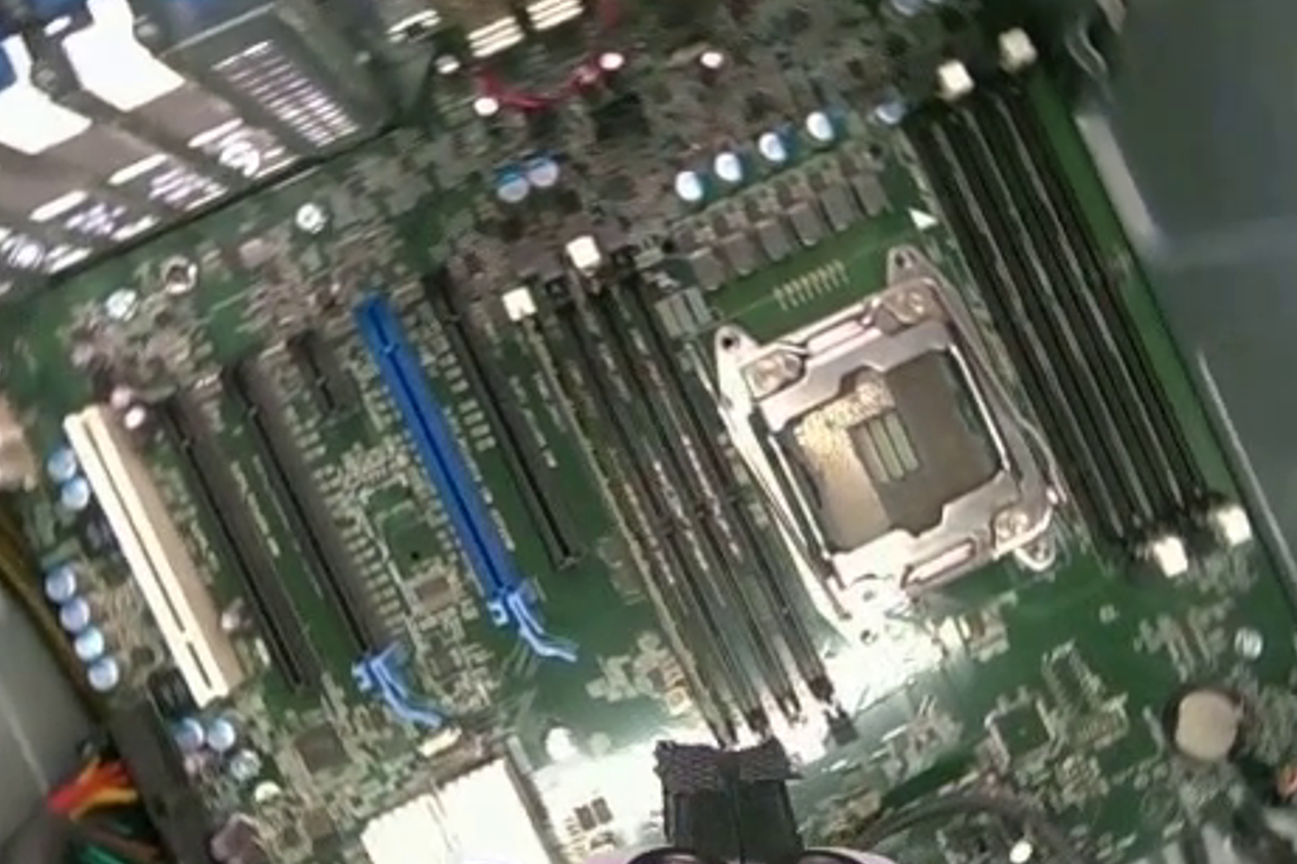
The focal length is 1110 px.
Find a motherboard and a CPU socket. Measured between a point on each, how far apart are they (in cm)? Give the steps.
Motherboard: at (718, 386), depth: about 31.8 cm
CPU socket: at (876, 420), depth: about 32.2 cm
Gap across the image: about 4.7 cm
Depth gap = 32.2 - 31.8 = 0.4 cm
Total distance = sqrt(gap across the image^2 + depth gap^2) = sqrt(4.7^2 + 0.4^2) = 4.7 cm
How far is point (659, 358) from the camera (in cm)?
31.5
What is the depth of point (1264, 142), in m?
0.251
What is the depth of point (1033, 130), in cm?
32.1
